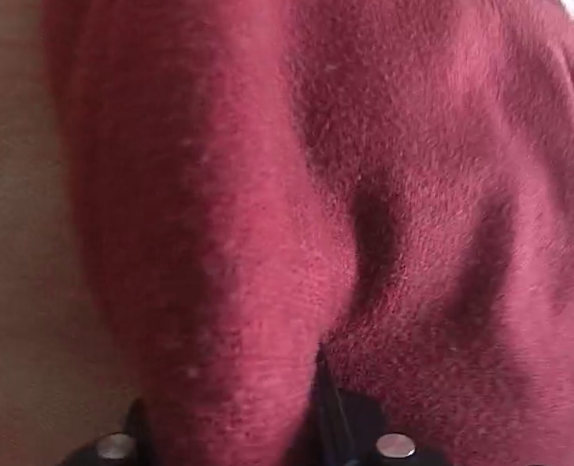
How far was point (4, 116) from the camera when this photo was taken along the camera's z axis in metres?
0.116

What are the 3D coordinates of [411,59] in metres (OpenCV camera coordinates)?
(0.045, -0.061, 0.161)

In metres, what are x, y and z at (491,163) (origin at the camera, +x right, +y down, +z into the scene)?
(0.077, -0.026, 0.169)

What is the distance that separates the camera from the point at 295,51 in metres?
0.144

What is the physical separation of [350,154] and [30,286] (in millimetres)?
96

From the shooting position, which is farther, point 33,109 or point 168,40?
point 33,109

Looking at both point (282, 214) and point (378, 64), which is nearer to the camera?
point (282, 214)

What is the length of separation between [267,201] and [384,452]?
0.178 ft

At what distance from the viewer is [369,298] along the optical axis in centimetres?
13.5

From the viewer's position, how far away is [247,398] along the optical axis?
3.37 inches

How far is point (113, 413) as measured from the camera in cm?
11.0

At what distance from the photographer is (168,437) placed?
0.082 meters

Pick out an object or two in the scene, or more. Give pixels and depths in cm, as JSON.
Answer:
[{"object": "folded dark red knit sweater", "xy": [373, 129], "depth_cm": 14.6}]

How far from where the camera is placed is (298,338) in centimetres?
10.0

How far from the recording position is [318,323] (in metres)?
0.121

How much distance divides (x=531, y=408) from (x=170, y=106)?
15.6cm

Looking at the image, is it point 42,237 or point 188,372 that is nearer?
point 188,372

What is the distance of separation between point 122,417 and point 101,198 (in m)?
0.055
